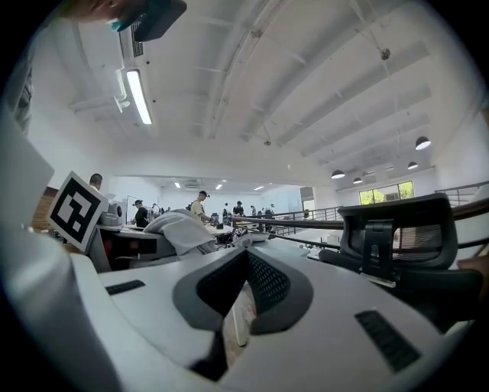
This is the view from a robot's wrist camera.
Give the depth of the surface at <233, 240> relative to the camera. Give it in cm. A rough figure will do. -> 121 centimeters.
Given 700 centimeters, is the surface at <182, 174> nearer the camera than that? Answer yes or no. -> Yes.
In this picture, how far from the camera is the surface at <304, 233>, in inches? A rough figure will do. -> 215 inches.
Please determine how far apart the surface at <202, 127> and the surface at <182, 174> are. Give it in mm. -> 1682 millimeters.
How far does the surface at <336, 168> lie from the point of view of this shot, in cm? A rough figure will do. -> 563 centimeters.
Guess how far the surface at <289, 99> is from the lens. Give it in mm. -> 2562 millimeters.
